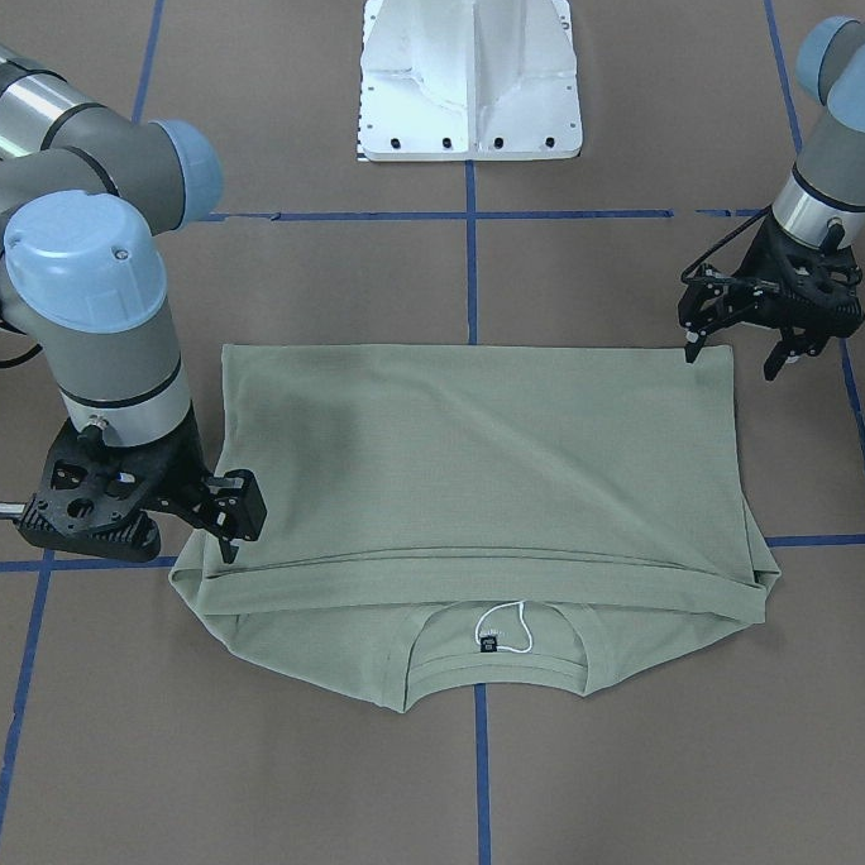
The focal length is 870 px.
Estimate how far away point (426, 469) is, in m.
0.857
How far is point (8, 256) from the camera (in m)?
0.470
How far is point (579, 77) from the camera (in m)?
1.076
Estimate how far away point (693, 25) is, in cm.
113.8
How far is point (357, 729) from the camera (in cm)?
76.2
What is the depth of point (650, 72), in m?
1.112
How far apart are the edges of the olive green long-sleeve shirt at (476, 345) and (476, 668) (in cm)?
32.7
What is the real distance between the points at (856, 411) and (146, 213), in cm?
69.6
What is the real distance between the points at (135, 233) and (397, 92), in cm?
65.2
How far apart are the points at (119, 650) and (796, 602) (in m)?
0.620
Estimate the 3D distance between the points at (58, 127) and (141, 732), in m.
0.493
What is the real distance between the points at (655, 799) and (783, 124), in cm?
79.6
